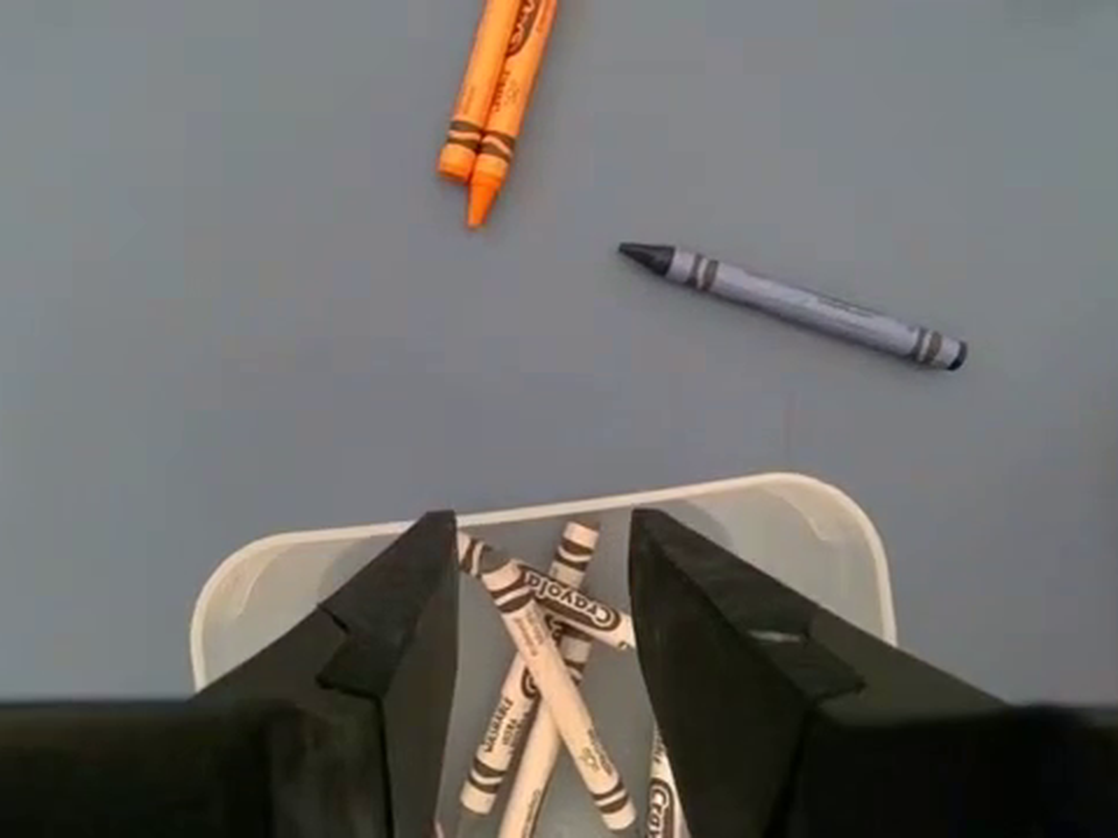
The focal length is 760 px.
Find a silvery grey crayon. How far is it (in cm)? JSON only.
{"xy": [795, 303], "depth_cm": 19.6}
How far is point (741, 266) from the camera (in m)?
0.199
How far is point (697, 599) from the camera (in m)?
0.080
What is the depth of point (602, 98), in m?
0.199
